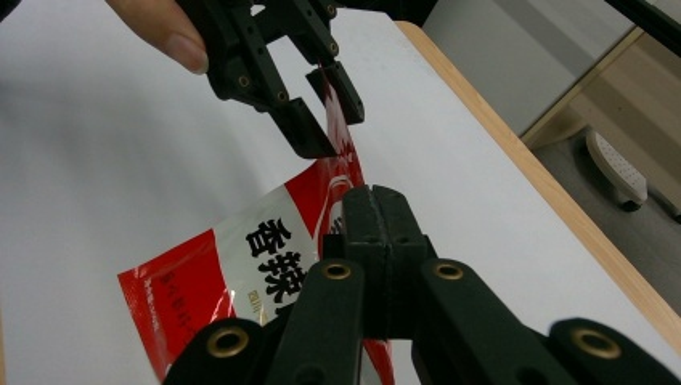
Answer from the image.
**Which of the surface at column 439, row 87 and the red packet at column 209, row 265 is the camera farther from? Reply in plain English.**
the surface at column 439, row 87

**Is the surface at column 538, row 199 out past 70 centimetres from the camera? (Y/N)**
N

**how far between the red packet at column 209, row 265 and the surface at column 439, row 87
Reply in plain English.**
approx 40.0 centimetres

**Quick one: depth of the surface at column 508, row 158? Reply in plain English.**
Roughly 44.6 centimetres.

